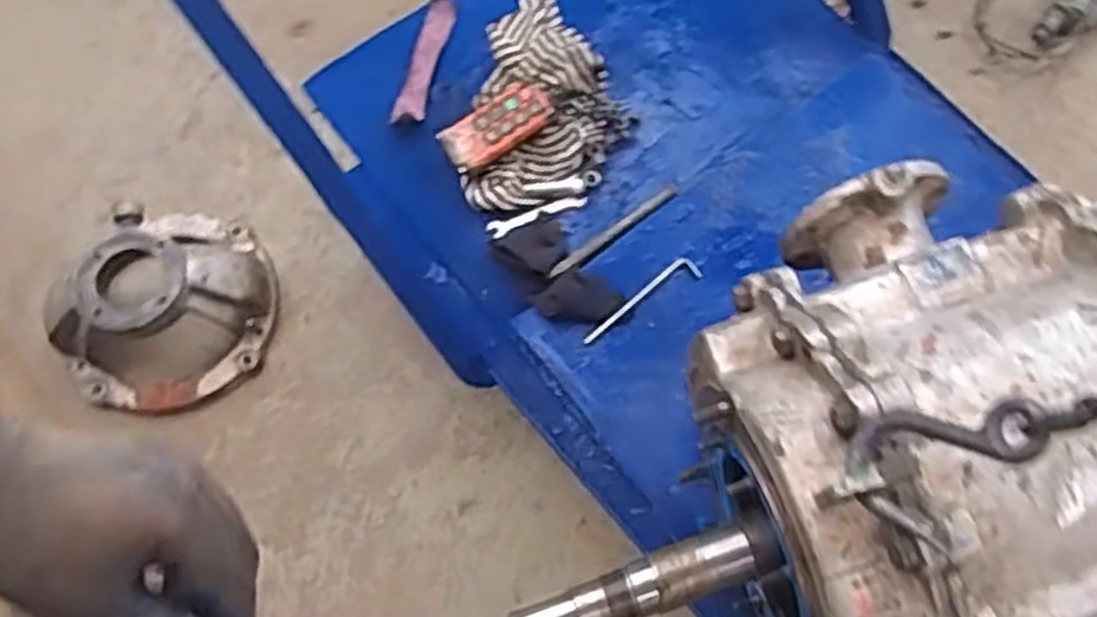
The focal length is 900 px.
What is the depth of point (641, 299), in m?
1.218
